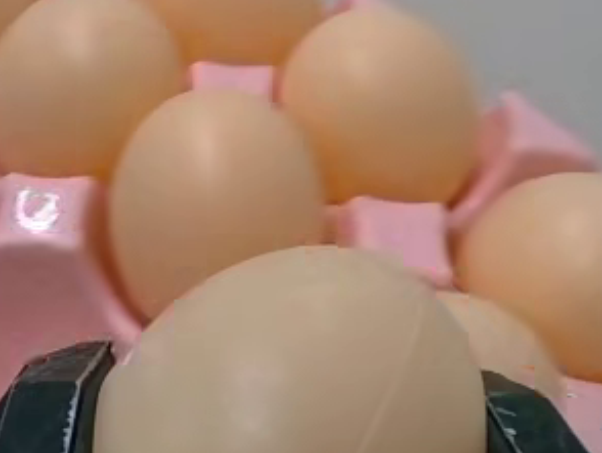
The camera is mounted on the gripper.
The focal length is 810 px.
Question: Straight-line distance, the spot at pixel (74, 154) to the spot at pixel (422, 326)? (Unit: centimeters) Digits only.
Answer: 9.7

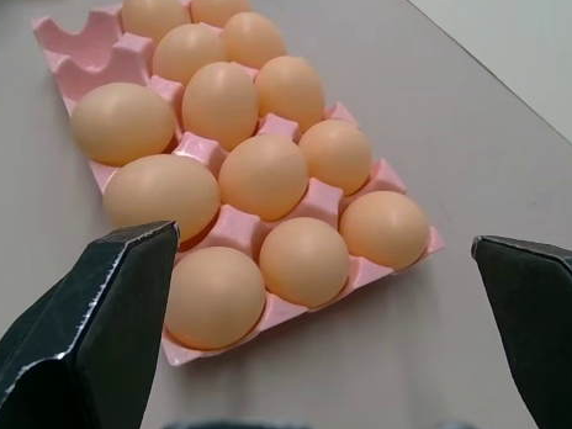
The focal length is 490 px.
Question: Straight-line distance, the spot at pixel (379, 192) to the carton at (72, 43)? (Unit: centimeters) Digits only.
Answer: 21.2

